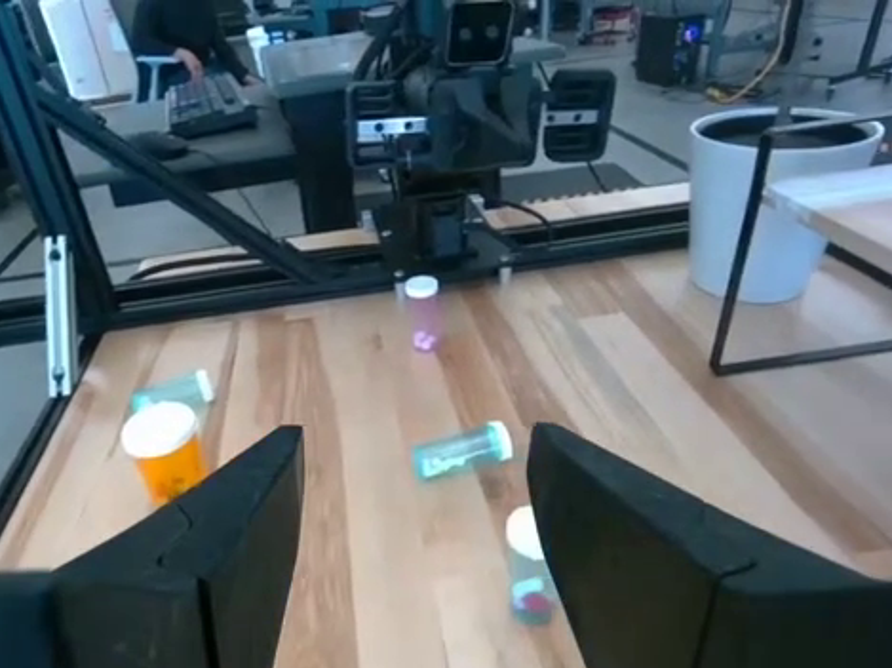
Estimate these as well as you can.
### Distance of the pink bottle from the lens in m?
0.513 m

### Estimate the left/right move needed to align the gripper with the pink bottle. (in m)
right by 0.040 m

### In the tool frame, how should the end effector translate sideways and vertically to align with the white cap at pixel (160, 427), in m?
left by 0.137 m, down by 0.126 m

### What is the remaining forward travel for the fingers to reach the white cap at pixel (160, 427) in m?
0.245 m

